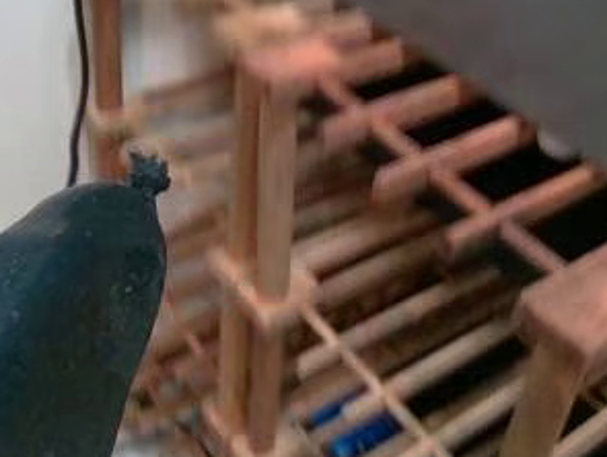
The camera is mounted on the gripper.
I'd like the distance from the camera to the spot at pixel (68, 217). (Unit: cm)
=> about 8.3 centimeters
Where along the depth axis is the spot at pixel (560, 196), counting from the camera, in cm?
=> about 39.5 centimeters
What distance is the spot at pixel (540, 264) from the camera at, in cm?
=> about 36.6 centimeters
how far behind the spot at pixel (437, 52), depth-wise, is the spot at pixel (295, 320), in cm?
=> about 9.2 centimeters
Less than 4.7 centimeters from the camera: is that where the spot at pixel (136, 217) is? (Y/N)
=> N
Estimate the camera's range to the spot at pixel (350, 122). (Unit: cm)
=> about 43.8 centimeters
